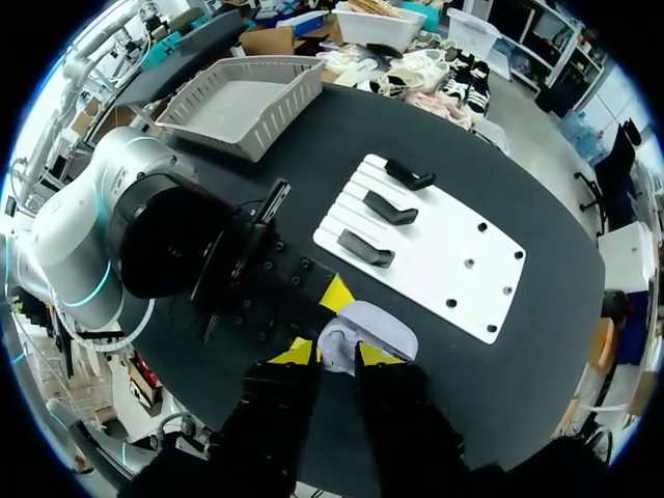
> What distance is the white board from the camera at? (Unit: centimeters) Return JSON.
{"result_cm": 26.3}
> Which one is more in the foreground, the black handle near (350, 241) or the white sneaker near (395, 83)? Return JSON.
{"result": "black handle"}
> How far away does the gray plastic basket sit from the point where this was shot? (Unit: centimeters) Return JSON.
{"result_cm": 36.4}
